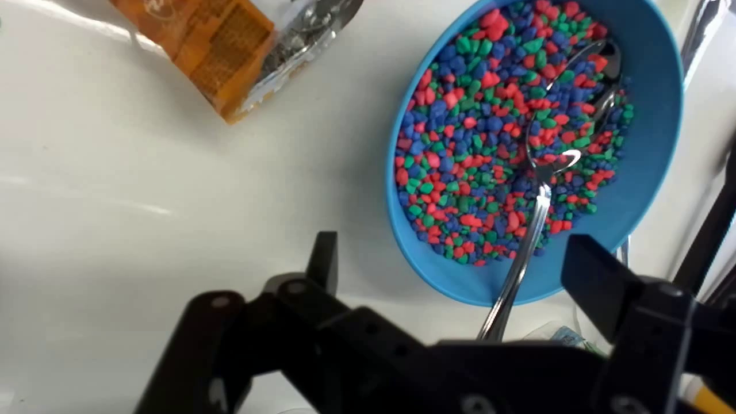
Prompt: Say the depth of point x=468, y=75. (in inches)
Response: 8.2 inches

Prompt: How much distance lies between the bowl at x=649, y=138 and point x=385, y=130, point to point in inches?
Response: 6.0 inches

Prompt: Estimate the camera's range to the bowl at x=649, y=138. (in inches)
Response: 9.6 inches

